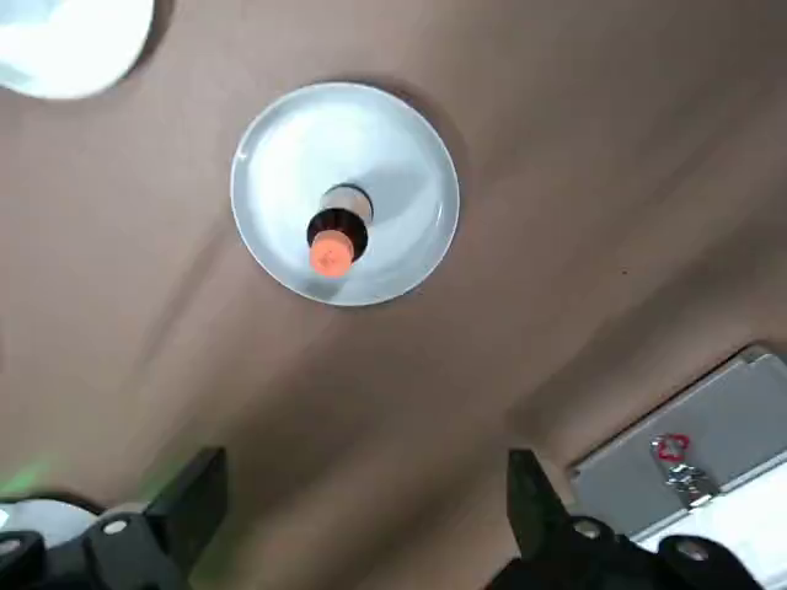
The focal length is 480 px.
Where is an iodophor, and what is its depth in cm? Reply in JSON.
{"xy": [335, 240], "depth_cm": 31.3}
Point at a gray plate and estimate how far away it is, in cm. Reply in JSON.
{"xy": [406, 160], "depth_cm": 37.6}
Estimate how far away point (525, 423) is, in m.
0.525
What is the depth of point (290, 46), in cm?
34.3
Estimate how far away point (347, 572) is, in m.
0.679
